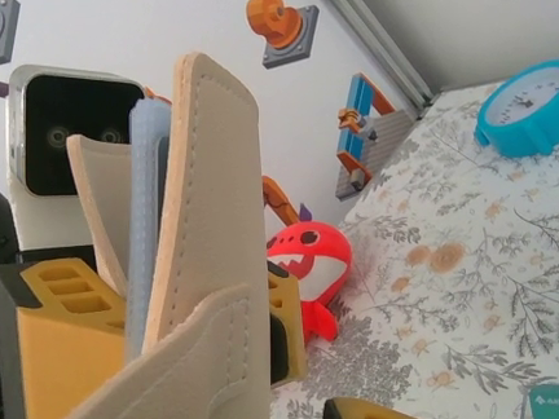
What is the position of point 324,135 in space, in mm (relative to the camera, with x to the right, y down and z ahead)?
(70, -117, 822)

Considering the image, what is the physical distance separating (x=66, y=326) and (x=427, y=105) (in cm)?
83.7

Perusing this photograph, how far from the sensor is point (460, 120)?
0.702m

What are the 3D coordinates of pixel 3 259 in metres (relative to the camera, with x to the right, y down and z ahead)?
(-0.127, 0.023, 0.226)

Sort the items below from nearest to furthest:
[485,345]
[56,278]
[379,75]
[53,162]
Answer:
1. [56,278]
2. [53,162]
3. [485,345]
4. [379,75]

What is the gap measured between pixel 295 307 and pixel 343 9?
74.2 centimetres

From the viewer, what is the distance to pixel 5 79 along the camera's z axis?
628 mm

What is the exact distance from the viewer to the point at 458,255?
1.706 ft

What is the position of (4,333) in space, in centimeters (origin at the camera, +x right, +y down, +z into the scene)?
(-7.3, 3.3, 12.9)

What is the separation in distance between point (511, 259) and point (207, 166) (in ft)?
1.435

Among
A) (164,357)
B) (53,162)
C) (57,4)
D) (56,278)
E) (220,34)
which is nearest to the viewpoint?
(164,357)

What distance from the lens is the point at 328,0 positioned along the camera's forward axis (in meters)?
0.803

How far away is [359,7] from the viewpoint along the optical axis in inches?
31.77

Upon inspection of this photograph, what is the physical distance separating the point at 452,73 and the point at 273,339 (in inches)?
32.02

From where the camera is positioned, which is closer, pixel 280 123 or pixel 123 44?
pixel 123 44

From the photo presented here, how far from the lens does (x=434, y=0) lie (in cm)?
75.6

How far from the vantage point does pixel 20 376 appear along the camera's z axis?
4.65 inches

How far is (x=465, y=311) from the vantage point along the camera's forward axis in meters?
0.463

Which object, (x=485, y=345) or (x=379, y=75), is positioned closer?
(x=485, y=345)

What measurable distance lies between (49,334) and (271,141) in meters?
0.686

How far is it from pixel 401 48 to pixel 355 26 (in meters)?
0.091

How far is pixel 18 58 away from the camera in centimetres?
63.3

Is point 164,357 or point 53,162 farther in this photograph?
point 53,162
